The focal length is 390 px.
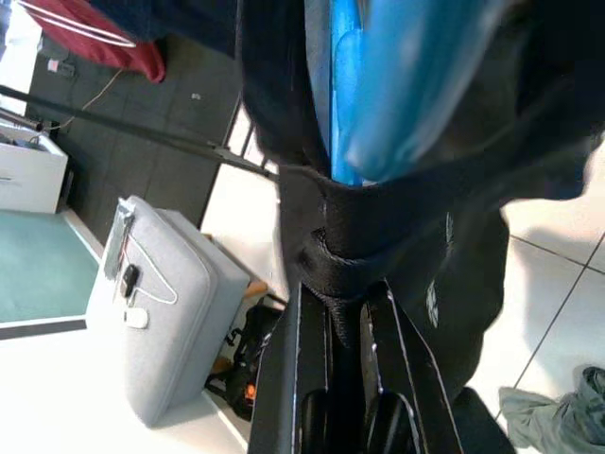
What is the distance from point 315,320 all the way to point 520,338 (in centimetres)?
89.3

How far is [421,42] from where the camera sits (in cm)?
7.7

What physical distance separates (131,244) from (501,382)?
1.05 metres

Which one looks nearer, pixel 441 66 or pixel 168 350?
pixel 441 66

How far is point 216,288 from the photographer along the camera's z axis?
1018mm

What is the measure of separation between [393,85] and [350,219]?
0.03m

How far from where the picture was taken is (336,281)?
0.08 m

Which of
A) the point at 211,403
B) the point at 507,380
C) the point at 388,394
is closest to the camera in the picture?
the point at 388,394

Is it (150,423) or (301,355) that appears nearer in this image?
(301,355)

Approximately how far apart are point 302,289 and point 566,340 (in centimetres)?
89.3

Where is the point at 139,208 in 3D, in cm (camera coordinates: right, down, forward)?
(-51.4, -4.8, 117.7)

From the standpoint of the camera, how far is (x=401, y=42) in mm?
78

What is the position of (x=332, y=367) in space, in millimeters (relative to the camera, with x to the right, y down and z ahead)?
(5, 26, 70)

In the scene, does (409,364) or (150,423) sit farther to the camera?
(150,423)

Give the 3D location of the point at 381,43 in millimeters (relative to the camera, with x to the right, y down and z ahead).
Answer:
(16, -38, 81)

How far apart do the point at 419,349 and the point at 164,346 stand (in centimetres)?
106.1

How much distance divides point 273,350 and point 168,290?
102.1cm

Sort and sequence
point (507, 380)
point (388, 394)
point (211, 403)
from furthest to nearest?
point (211, 403) → point (507, 380) → point (388, 394)

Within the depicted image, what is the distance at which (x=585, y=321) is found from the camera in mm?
747

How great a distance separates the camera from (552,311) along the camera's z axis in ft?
2.56

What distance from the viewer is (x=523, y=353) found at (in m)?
0.81

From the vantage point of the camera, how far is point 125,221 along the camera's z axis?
1162mm

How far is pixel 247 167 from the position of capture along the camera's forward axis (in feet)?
3.38
